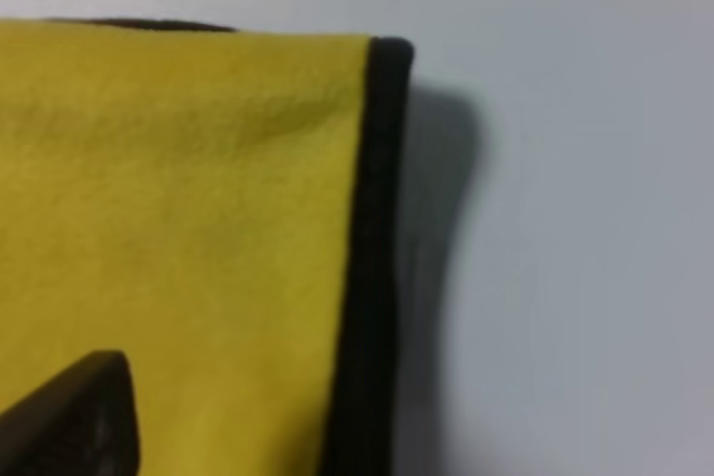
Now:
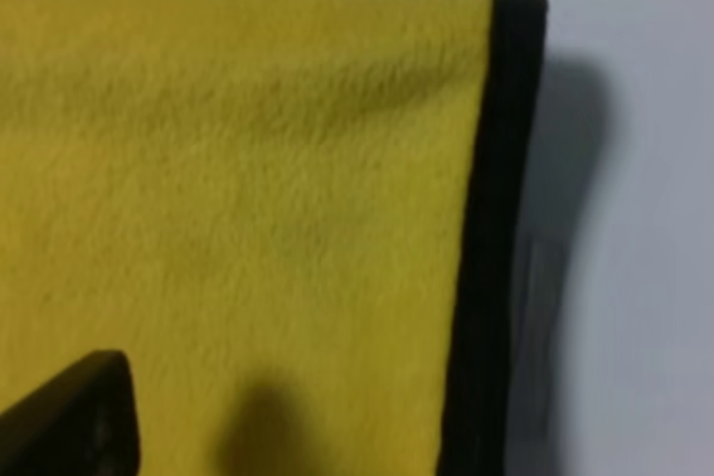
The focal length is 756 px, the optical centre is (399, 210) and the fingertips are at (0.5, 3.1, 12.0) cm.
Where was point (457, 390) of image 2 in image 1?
[348, 361]
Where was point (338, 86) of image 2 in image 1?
[244, 114]
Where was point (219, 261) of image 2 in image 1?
[149, 259]
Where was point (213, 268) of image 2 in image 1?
[144, 265]
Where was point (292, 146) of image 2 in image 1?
[209, 164]
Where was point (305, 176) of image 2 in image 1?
[220, 188]
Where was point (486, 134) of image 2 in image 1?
[366, 154]
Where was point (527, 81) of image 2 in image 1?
[395, 113]
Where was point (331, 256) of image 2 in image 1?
[243, 254]
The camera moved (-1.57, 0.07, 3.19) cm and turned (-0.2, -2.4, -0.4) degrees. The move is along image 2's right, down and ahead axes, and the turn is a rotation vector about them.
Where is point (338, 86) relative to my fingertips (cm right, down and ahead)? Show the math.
In image 1: (244, 114)
Lens distortion: small
With the camera's turn undone = (244, 114) rotated by (0.2, 2.4, 0.4) degrees = (277, 111)
Parallax in x = 277 - 338 = -61 px
Pixels from centre = 277 - 399 = -122 px
Depth = (focal length * move right - pixels from centre * move ahead) / parallax = (756 * (-1.57) - (-122) * 3.19) / (-61) = (-1186.92 - (-389.18)) / (-61) = -797.74 / (-61) = 13.1 cm
Right of the camera = (x - centre x) * depth / focal length = (338 - 399) * 13.1 / 756 = -1.1 cm
Down from the camera = (y - centre y) * depth / focal length = (86 - 210) * 13.1 / 756 = -2.1 cm
From the fingertips = (right, down, depth) - fingertips = (-1.1, -2.1, 13.1) - (0.5, 3.1, 12.0) = (-1.6, -5.2, 1.1) cm
If I closed now, would that point be between the fingertips? no
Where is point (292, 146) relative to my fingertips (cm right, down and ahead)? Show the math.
In image 1: (209, 164)
Lens distortion: small
With the camera's turn undone = (209, 164) rotated by (0.2, 2.4, 0.4) degrees = (243, 161)
Parallax in x = 243 - 292 = -49 px
Pixels from centre = 243 - 399 = -156 px
Depth = (focal length * move right - pixels from centre * move ahead) / parallax = (756 * (-1.57) - (-156) * 3.19) / (-49) = (-1186.92 - (-497.64)) / (-49) = -689.28 / (-49) = 14.1 cm
Right of the camera = (x - centre x) * depth / focal length = (292 - 399) * 14.1 / 756 = -2.0 cm
Down from the camera = (y - centre y) * depth / focal length = (146 - 210) * 14.1 / 756 = -1.2 cm
From the fingertips = (right, down, depth) - fingertips = (-2.0, -1.2, 14.1) - (0.5, 3.1, 12.0) = (-2.5, -4.3, 2.1) cm
If I closed now, would that point be between the fingertips? no
